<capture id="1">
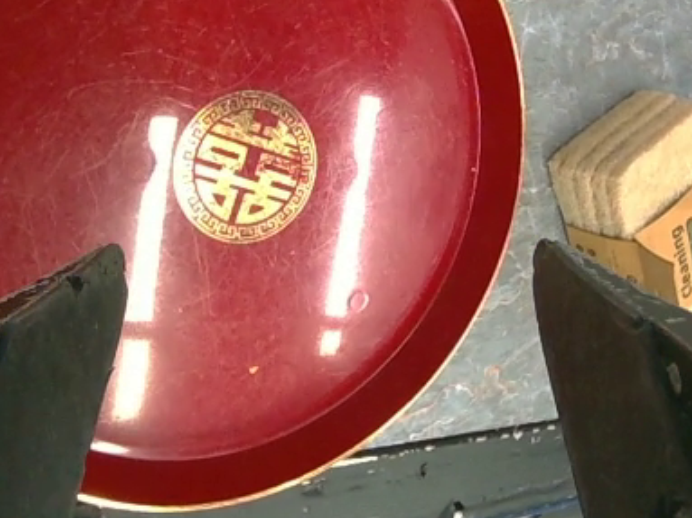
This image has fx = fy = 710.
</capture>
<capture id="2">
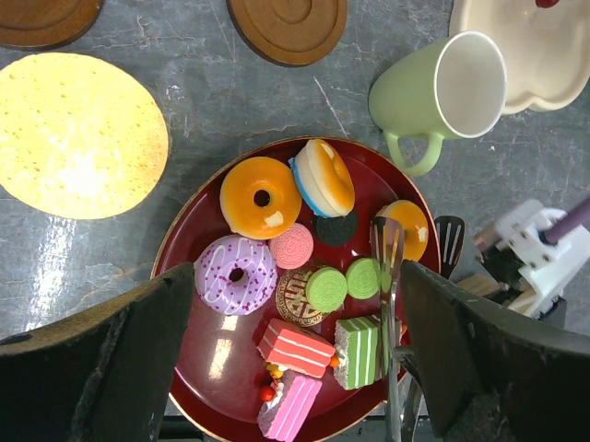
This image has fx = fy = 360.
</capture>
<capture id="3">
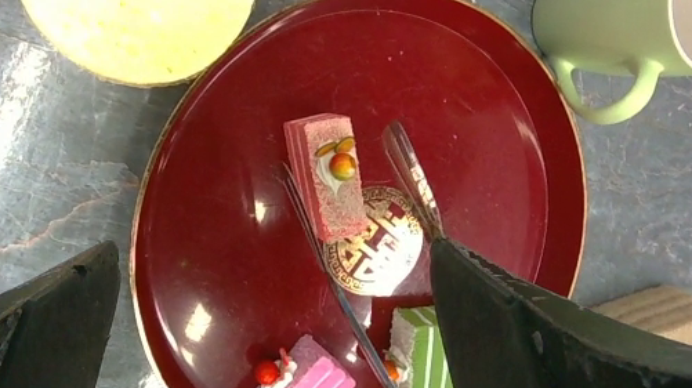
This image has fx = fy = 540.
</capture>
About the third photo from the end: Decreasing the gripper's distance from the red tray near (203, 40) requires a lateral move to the left.
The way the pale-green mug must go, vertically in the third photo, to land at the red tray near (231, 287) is down.
